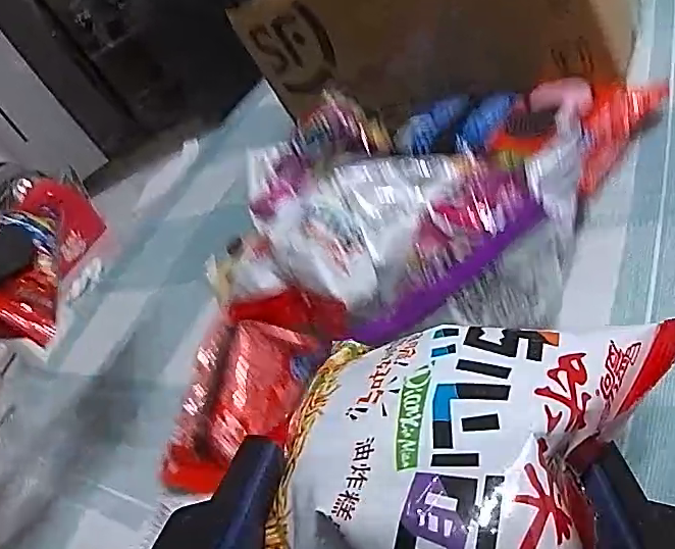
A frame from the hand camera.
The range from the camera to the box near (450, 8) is 10.4 in.
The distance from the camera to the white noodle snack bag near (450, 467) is 3.5 in.
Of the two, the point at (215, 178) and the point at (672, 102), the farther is the point at (215, 178).
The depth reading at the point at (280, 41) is 13.2 in.
